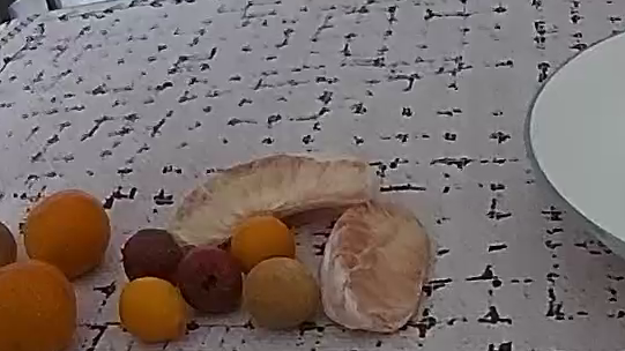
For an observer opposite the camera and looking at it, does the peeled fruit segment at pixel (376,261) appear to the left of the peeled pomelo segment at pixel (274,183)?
yes
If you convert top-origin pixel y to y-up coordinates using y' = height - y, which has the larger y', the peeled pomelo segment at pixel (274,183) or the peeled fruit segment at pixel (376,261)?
the peeled pomelo segment
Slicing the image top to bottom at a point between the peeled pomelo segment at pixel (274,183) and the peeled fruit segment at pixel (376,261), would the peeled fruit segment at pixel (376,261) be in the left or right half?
right
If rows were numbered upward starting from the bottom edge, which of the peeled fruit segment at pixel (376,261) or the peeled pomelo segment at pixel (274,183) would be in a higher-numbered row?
the peeled pomelo segment
